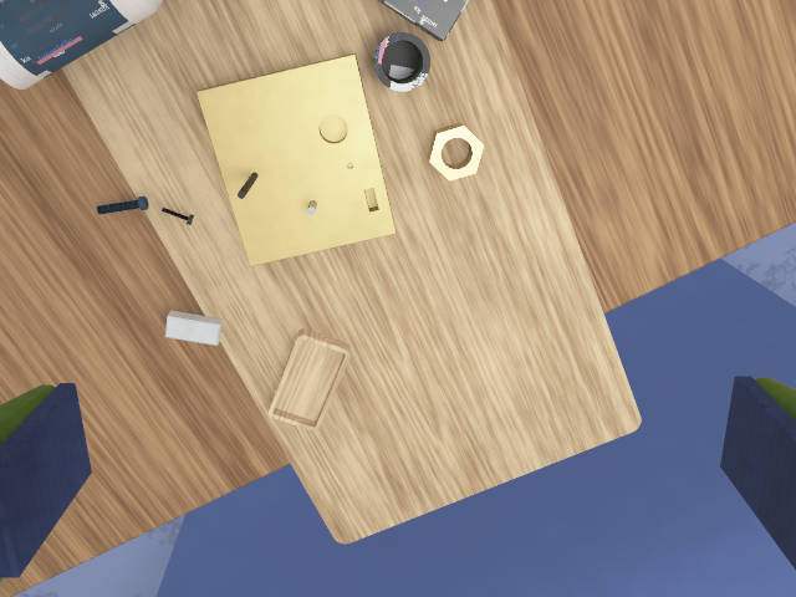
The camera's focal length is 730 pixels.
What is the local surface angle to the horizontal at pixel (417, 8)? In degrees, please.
0

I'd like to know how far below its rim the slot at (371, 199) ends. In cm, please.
1.2

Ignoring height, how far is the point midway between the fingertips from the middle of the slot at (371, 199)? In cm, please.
5.9

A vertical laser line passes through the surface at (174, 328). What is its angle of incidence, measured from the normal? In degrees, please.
1

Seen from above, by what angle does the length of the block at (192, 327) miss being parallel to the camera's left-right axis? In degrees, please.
12

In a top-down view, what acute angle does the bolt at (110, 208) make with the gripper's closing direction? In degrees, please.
8

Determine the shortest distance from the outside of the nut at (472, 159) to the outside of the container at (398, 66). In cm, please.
3.4

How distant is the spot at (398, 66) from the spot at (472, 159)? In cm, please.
7.6

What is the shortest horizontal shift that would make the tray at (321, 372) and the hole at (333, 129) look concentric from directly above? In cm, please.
18.5

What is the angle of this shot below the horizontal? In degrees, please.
69

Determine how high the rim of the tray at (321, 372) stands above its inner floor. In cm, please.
0.9

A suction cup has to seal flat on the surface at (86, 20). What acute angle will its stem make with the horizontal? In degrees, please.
58

